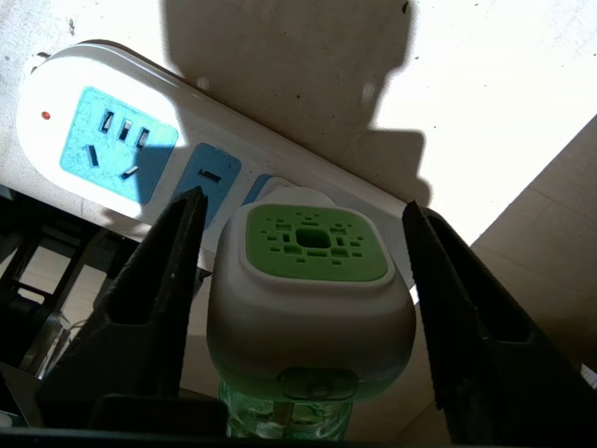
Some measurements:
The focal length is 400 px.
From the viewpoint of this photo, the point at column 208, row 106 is 6.5 in away.
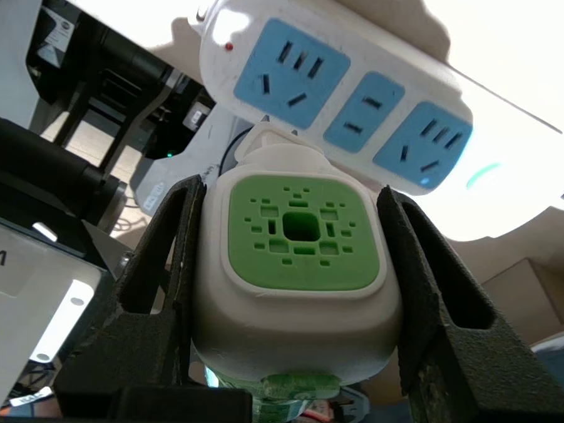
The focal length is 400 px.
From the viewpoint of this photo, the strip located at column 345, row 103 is 6.6 in away.
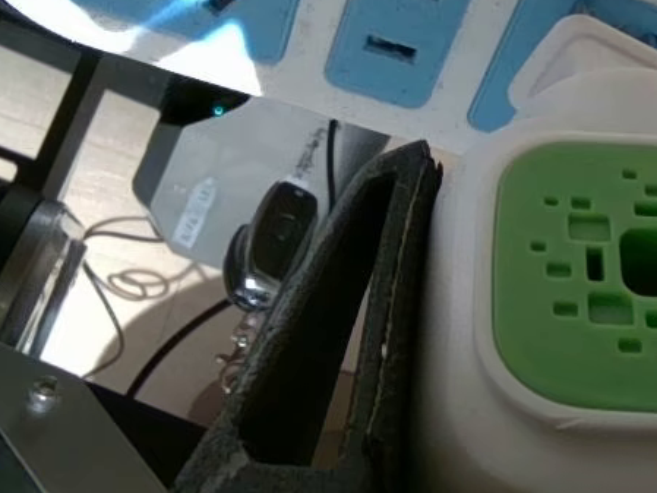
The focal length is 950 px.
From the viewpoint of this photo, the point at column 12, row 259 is 17.7 in away.
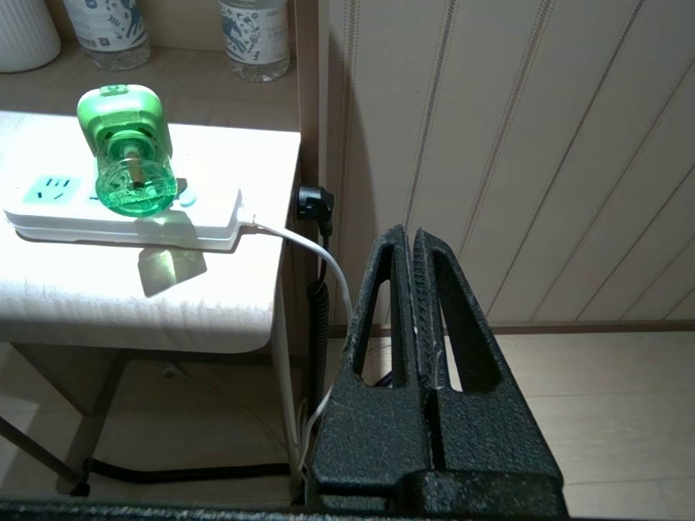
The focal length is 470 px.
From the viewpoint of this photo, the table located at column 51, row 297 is 12.3 in away.
